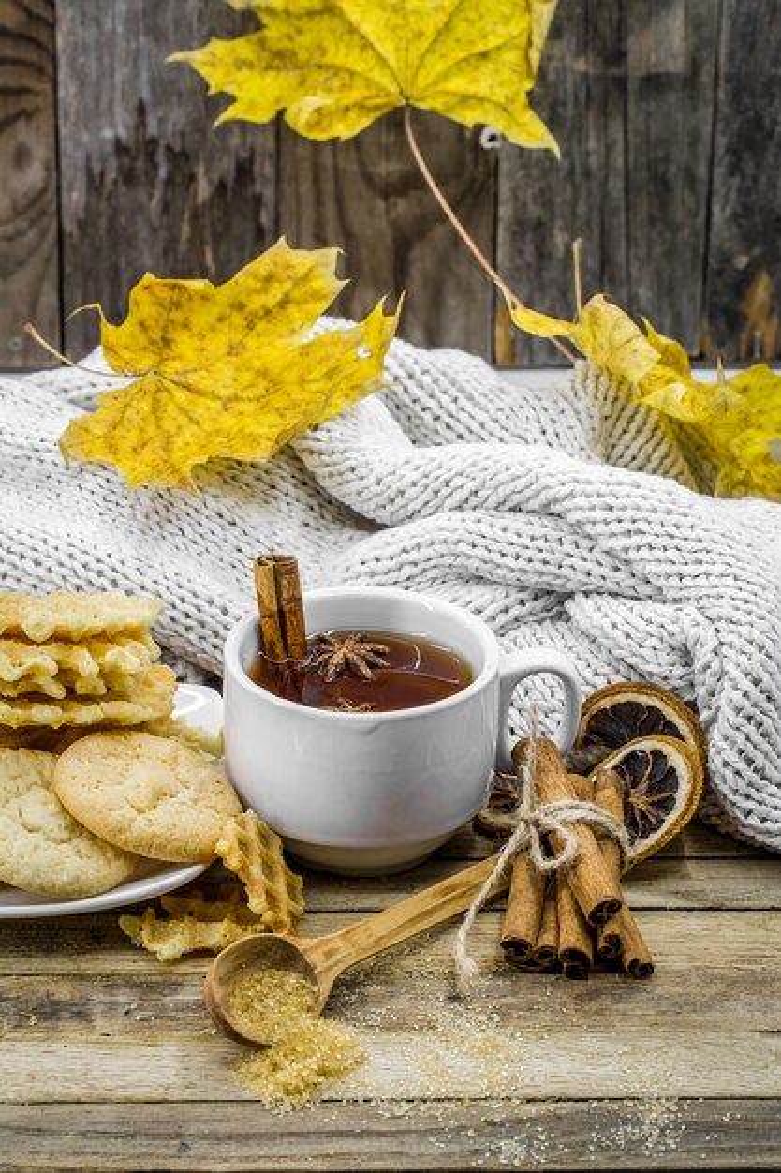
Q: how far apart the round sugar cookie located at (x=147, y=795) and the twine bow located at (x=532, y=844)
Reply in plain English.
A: Between the round sugar cookie located at (x=147, y=795) and the twine bow located at (x=532, y=844), the distance is 0.122 m.
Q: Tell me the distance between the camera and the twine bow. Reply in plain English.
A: Looking through the camera, the twine bow is about 0.688 m away.
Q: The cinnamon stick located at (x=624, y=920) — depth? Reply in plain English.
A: The scene depth at the cinnamon stick located at (x=624, y=920) is 0.668 m.
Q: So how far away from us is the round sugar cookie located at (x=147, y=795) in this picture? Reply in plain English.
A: Relative to the camera, the round sugar cookie located at (x=147, y=795) sits at a depth of 0.673 m.
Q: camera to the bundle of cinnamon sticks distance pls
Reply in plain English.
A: The image puts the bundle of cinnamon sticks at a depth of 0.674 m.
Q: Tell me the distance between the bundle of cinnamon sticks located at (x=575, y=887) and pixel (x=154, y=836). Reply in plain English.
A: Measured point to point, the bundle of cinnamon sticks located at (x=575, y=887) and pixel (x=154, y=836) are 0.131 m apart.
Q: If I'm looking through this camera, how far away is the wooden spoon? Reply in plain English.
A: The depth of the wooden spoon is 0.654 m.
